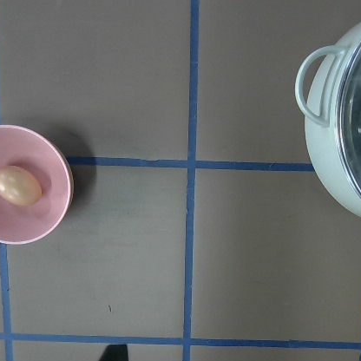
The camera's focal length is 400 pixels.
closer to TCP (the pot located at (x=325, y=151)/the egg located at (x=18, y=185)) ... The pot.
